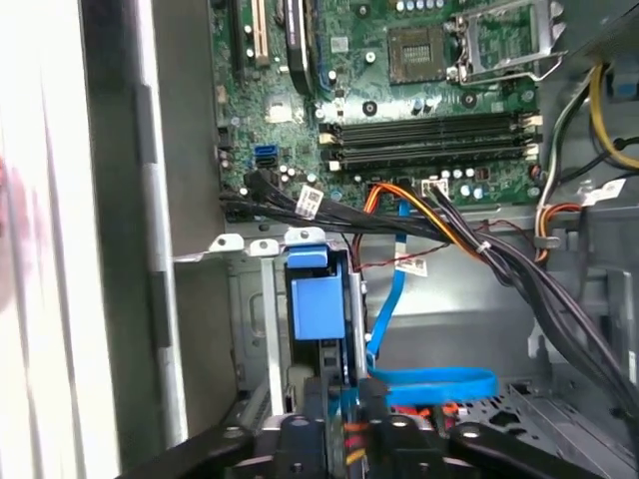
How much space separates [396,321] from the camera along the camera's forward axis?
1.068 feet

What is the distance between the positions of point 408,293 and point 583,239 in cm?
13.1

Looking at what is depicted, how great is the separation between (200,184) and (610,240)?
0.248 metres

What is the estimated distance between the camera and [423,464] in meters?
0.091

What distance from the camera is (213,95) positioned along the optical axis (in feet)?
1.002

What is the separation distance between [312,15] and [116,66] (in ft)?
0.469

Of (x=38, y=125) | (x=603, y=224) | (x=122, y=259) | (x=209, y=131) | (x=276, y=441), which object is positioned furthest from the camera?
(x=38, y=125)

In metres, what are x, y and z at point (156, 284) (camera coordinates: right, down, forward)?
(-0.066, 0.017, 0.162)

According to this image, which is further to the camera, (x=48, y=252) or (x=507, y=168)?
(x=48, y=252)

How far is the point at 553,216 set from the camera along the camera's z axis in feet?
0.902

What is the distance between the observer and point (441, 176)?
0.293 metres

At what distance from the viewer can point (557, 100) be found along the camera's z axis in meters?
0.303

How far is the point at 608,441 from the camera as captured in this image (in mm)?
234

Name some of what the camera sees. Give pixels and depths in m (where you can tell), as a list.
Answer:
- disk [315,304]: 0.170 m
- flat blue cable [439,385]

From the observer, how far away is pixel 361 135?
297mm

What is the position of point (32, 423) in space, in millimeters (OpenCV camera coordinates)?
(-255, 161, 351)

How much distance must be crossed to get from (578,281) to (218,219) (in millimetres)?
240

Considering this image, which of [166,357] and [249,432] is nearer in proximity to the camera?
[249,432]
